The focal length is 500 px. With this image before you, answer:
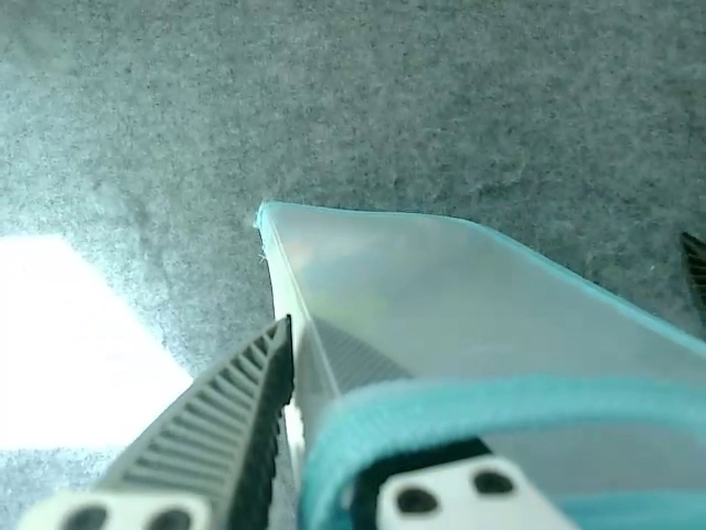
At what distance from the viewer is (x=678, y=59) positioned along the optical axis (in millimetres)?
301

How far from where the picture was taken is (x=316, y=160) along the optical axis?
31.7cm

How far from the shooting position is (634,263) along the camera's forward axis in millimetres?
293

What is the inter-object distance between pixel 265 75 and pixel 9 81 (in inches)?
7.12

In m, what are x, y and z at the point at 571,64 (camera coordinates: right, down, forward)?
(0.134, -0.125, 0.306)

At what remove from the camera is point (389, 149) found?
1.026 feet

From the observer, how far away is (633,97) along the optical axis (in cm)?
30.1

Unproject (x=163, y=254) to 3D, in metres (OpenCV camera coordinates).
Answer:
(-0.122, -0.009, 0.321)

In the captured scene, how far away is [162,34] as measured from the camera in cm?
33.5

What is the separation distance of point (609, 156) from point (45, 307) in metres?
0.366

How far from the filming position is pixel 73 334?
321 millimetres

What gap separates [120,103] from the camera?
1.095ft

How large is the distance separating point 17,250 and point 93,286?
6.0 cm

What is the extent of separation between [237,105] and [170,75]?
0.051 m

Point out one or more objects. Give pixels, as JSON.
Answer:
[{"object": "pouch", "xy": [463, 299]}, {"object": "blue band", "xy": [496, 410]}]
